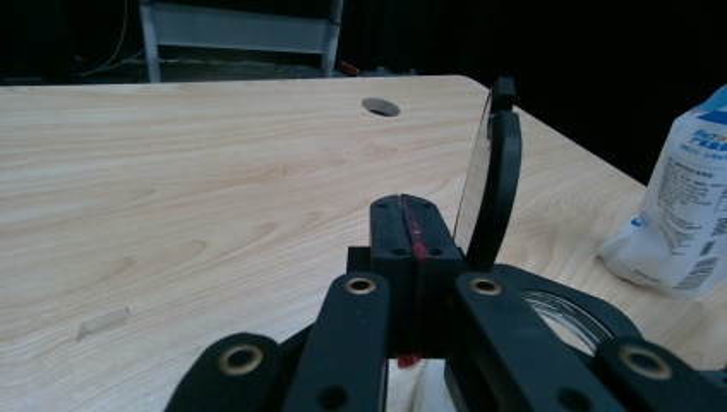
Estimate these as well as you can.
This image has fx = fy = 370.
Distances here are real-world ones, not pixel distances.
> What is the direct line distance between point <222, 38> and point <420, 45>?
~2.5 ft
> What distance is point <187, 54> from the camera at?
~4.8 ft
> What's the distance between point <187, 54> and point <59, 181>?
~4.7 ft
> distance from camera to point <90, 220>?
~0.8 ft
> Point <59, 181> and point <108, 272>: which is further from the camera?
Point <59, 181>
